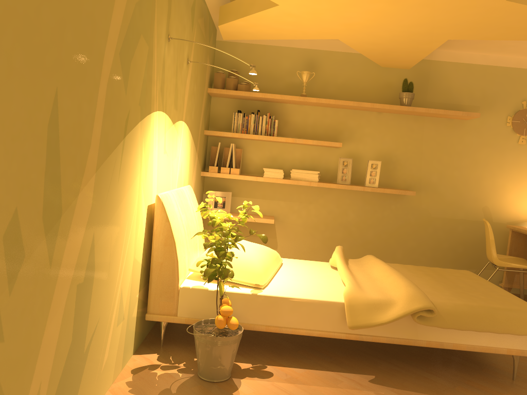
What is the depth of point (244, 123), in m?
4.502
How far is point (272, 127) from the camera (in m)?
4.500
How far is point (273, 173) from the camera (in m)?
4.546
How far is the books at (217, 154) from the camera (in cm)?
454.5
